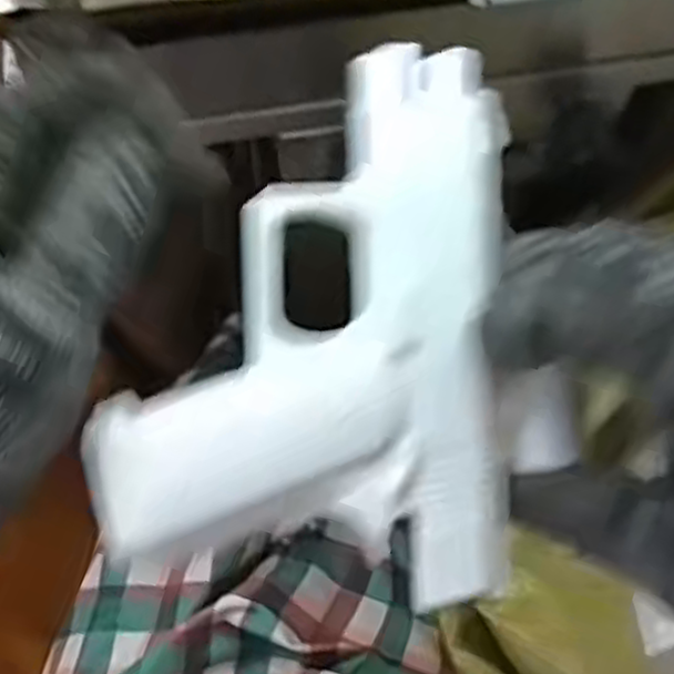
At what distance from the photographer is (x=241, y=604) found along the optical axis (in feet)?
1.46

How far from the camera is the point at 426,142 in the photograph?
0.23 metres

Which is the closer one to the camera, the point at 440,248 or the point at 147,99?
the point at 440,248

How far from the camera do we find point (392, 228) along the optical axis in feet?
0.73

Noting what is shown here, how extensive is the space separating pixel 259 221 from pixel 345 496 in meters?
0.08

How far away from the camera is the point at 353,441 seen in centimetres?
21.1

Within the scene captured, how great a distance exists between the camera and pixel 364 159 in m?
0.23

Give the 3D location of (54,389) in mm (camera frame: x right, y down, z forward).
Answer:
(-70, 14, 204)

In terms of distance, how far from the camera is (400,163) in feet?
0.75

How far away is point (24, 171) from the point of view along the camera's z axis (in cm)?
21.7

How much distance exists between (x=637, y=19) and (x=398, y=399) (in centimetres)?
22.5

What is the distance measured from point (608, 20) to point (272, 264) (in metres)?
0.21

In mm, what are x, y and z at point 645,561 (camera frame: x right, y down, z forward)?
(72, 53, 190)

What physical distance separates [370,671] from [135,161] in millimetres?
315

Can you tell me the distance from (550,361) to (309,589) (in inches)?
12.06

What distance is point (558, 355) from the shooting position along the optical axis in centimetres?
21.4

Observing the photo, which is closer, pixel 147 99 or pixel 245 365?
pixel 245 365

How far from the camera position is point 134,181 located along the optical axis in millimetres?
223

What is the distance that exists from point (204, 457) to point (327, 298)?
0.174 feet

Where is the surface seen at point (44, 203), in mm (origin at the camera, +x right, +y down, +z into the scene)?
(-75, -33, 217)
